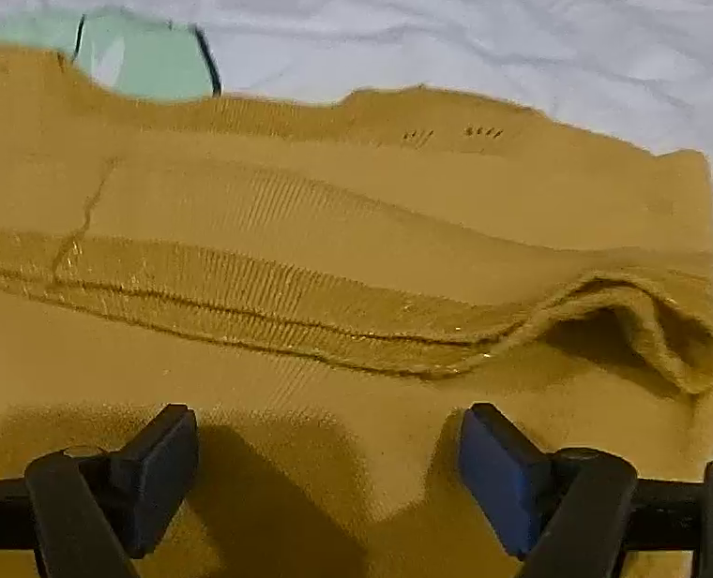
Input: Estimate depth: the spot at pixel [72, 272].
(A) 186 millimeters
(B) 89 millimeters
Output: (A) 186 millimeters
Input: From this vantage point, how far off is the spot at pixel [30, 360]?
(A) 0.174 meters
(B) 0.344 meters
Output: (A) 0.174 meters
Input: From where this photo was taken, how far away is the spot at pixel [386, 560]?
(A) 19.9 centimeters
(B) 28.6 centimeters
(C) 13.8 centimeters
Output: (C) 13.8 centimeters
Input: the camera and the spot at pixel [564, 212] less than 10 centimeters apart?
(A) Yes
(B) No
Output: (B) No
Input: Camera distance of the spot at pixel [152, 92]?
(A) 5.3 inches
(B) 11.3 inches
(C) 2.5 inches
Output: (B) 11.3 inches
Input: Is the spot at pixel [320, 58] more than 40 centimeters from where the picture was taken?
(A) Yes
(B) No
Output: (B) No
